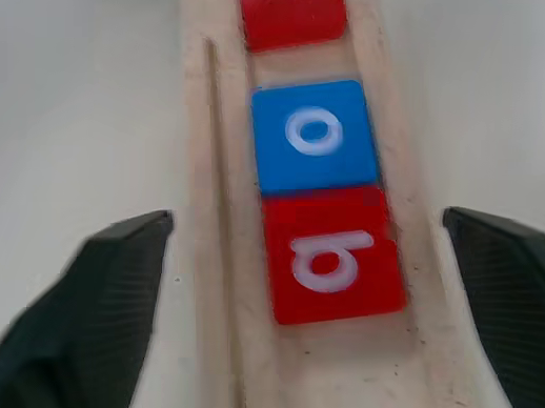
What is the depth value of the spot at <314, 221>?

It's about 10.1 centimeters away.

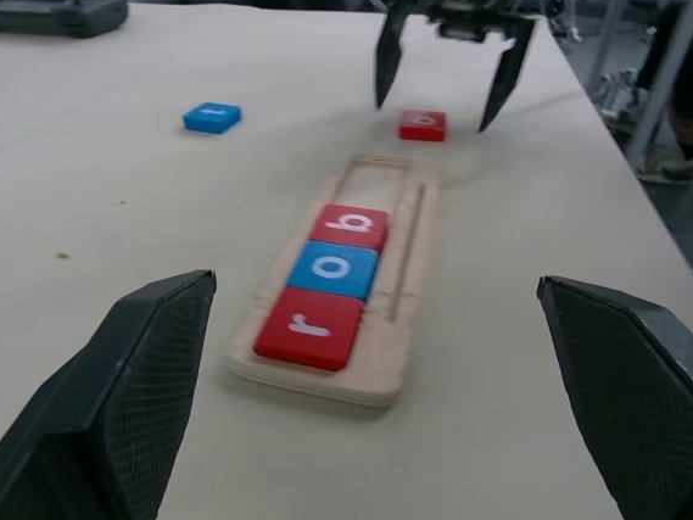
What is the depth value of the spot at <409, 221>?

It's about 22.3 centimeters away.

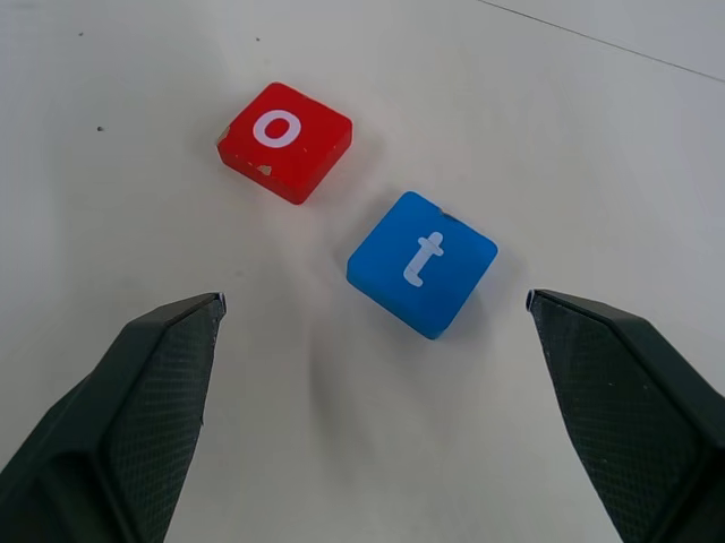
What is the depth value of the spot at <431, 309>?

It's about 12.4 centimeters away.

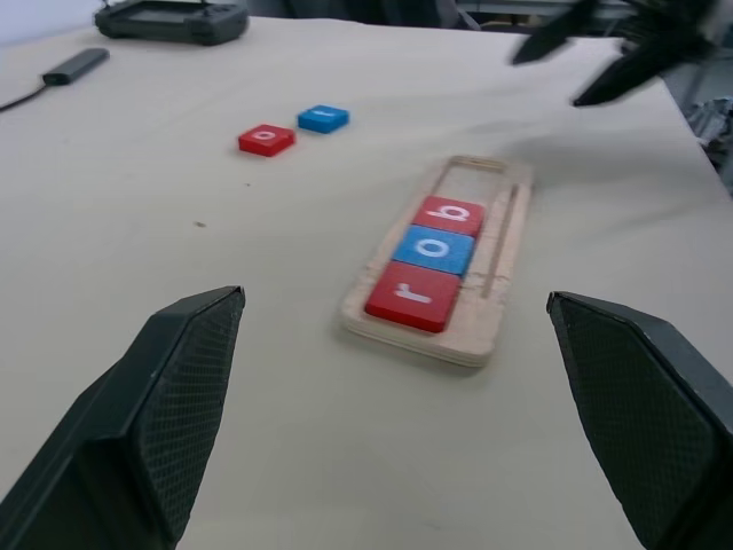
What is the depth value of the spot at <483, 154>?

It's about 30.2 centimeters away.

